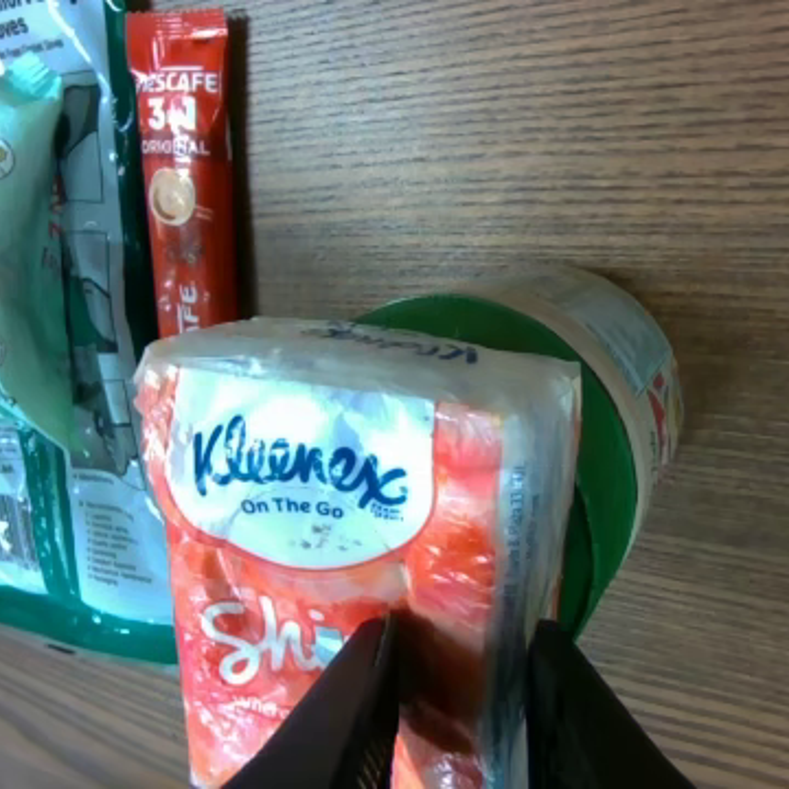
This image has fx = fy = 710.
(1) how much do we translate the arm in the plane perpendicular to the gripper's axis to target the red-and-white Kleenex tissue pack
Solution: 14mm to the left, 26mm up.
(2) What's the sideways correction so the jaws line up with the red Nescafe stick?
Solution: 81mm to the left.
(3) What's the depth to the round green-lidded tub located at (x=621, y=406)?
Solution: Approximately 119mm.
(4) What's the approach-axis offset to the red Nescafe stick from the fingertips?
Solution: Approximately 139mm.
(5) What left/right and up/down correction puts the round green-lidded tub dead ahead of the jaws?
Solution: 27mm to the right, 20mm up.
